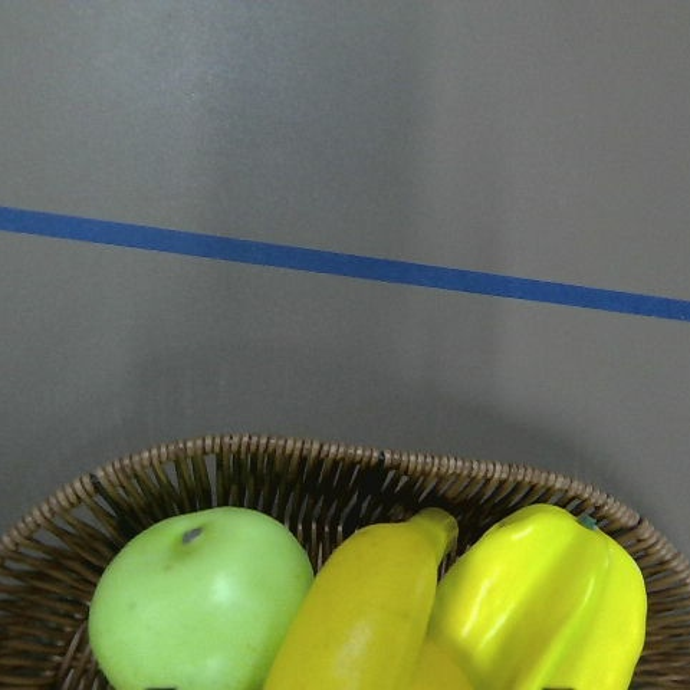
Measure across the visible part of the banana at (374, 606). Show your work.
Actual span ≈ 3.5 cm
Edge pixels: (312, 586), (426, 623)
Span in the image = √((426 − 312)² + (623 − 586)²) = 120 px
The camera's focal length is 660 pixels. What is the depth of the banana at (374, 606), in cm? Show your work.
Depth = focal length × actual span / span in the image = 660 × 3.5 / 120 = 19.2 cm
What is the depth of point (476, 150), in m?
0.310
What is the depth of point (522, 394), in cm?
30.2
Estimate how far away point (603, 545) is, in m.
0.231
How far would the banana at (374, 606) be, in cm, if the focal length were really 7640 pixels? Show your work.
Depth = focal length × actual span / span in the image = 7640 × 3.5 / 120 = 222.8 cm
